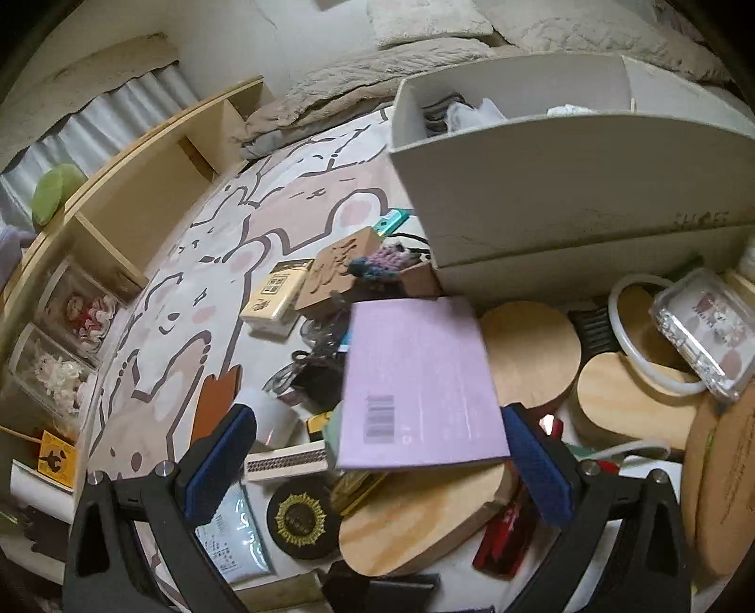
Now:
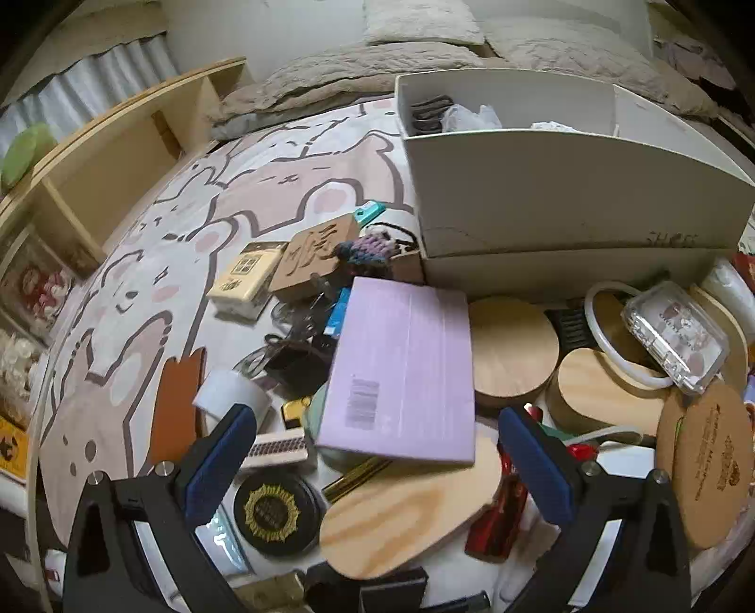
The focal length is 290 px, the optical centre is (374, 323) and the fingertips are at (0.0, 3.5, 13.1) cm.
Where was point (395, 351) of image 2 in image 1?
[408, 365]
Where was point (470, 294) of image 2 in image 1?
[486, 302]
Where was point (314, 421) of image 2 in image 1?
[334, 434]
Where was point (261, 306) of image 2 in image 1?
[291, 324]
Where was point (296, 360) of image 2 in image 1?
[318, 376]
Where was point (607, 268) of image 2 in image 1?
[632, 259]
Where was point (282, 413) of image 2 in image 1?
[307, 426]
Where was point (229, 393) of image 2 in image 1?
[257, 409]
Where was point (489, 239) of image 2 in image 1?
[496, 242]
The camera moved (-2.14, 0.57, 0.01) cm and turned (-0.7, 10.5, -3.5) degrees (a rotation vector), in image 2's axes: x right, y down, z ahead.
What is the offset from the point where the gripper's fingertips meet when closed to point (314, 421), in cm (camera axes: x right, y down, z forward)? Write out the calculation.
In image 1: (334, 434)
Lens distortion: small
Corrected for the turn = (334, 434) rotated by (0.7, -10.5, 3.5) degrees = (271, 431)
Disparity in x = 271 - 314 = -43 px
Pixels from centre = 271 - 374 = -103 px
Depth = (focal length * move right - pixels from centre * move ahead) / disparity = (290 * (-2.14) - (-103) * 0.01) / (-43) = (-620.6 - (-1.03)) / (-43) = -619.57 / (-43) = 14.4 cm
Right of the camera: about -3.1 cm
Down from the camera: about 5.2 cm
From the fingertips = (right, down, depth) - fingertips = (-3.1, 5.2, 14.4) - (0.0, 3.5, 13.1) = (-3.1, 1.7, 1.3) cm
Is that point where the fingertips would close? no
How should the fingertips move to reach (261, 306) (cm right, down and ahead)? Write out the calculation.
In image 1: (291, 324)
Lens distortion: too large to triangulate
Depth: about 22.3 cm
Right of the camera: about -9.1 cm
Down from the camera: about -1.3 cm
From the fingertips = (right, down, depth) - fingertips = (-9.1, -1.3, 22.3) - (0.0, 3.5, 13.1) = (-9.1, -4.8, 9.2) cm
Is that point where the fingertips would close? no
